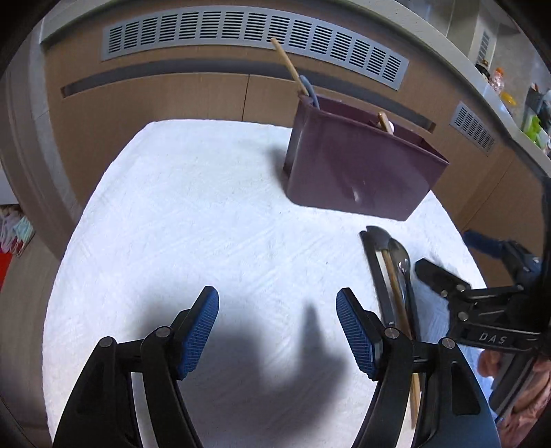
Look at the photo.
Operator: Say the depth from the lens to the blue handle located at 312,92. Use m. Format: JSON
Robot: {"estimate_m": 0.173}
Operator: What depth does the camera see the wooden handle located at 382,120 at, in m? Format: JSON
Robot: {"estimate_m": 0.180}
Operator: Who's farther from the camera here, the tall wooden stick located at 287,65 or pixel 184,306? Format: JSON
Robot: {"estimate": "tall wooden stick located at 287,65"}
